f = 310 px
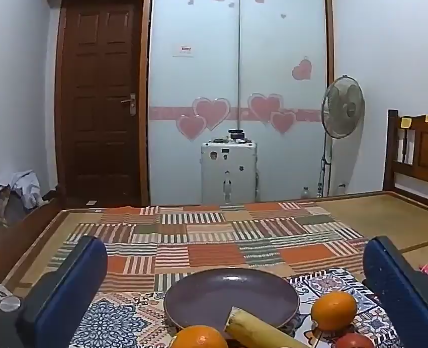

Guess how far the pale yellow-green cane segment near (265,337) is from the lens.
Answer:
about 0.31 metres
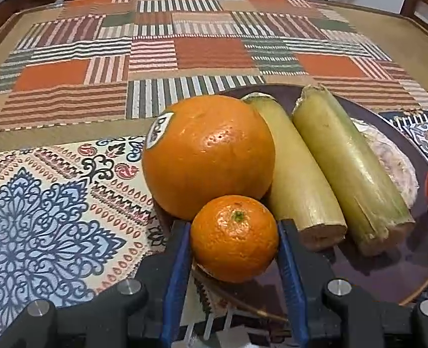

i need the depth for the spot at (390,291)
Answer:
about 0.13 metres
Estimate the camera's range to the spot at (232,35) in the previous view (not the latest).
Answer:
about 2.22 metres
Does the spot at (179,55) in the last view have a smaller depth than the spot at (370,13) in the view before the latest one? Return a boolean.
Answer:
true
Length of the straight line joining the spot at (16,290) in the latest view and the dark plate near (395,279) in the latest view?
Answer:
about 0.21 metres
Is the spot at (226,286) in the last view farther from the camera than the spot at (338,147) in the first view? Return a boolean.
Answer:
false
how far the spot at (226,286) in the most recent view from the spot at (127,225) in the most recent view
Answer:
about 0.08 metres
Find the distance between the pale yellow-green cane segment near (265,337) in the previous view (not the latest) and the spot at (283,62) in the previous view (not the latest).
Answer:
about 2.32 metres
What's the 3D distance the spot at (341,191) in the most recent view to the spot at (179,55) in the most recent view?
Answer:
about 0.63 metres
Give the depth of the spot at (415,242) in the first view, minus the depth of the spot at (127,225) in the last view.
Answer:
0.82 metres
